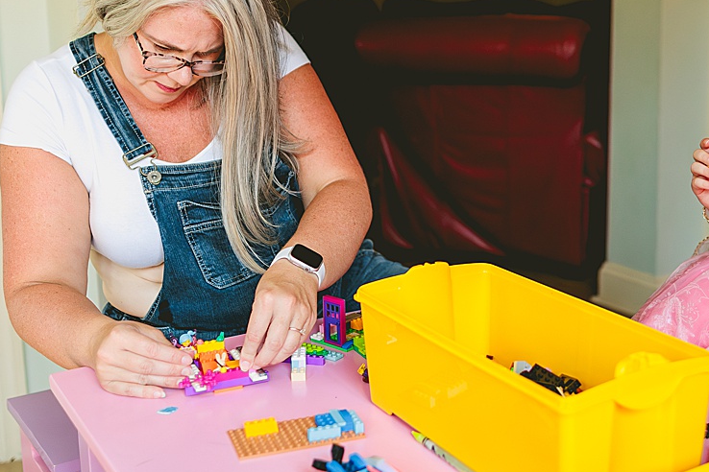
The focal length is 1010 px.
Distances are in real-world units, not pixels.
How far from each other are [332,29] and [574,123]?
1069mm

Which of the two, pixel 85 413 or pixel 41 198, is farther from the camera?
pixel 41 198

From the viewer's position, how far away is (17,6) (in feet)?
7.70

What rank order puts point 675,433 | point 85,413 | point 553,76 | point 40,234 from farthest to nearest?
point 553,76
point 40,234
point 85,413
point 675,433

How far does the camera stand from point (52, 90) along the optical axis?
1560mm

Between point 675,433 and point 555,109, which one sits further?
point 555,109

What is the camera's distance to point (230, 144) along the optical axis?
1.58 m

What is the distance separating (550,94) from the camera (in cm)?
338

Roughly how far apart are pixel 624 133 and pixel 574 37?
410 mm

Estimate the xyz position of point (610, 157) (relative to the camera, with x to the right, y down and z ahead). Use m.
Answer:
(0.89, -0.27, 3.45)

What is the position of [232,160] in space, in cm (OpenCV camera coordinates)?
(-19, -12, 159)

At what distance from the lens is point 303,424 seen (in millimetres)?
1142

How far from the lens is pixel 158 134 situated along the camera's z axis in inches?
64.1

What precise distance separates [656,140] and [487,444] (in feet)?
8.13

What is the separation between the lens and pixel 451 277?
1217 mm

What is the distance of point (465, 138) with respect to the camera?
141 inches

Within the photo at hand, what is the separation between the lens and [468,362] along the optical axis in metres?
0.94

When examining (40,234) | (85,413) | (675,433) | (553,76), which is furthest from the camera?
(553,76)

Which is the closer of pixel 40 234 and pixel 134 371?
pixel 134 371

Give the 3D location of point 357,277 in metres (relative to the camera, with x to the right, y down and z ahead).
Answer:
(0.01, 0.07, 1.84)

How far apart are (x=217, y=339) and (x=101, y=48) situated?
1.87 feet

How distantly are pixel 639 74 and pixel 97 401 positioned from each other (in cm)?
249

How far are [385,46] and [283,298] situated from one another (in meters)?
2.36
